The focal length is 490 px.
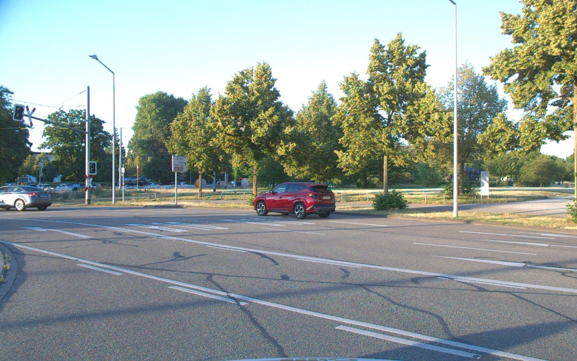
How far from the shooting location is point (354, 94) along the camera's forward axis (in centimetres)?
2468

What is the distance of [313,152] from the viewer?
3339 centimetres

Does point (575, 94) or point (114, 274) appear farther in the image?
point (575, 94)

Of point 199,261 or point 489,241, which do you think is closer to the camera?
point 199,261

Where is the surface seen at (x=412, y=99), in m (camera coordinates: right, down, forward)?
(6.27, -3.91, 25.56)

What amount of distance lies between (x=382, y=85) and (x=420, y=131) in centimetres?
299

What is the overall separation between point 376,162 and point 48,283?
59.3 metres

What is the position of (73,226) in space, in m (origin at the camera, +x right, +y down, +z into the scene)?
(-7.85, 1.67, 17.32)

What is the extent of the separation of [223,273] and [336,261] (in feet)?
8.47

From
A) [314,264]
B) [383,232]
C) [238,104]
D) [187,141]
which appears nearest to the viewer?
[314,264]

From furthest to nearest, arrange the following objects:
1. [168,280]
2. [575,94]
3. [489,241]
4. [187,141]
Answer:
1. [187,141]
2. [575,94]
3. [489,241]
4. [168,280]

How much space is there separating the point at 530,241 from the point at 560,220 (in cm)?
700

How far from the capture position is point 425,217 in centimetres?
2249

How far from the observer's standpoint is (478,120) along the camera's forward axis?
99.9 feet

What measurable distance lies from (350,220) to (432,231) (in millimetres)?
5194

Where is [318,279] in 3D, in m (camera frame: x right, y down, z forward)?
(0.42, 1.58, 7.88)

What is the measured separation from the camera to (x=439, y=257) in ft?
34.8

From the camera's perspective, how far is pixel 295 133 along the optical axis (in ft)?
107

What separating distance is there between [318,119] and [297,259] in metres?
29.2

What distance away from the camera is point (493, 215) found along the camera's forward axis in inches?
905

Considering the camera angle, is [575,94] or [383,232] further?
[575,94]

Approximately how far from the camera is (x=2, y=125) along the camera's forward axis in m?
56.2

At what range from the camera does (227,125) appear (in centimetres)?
3110
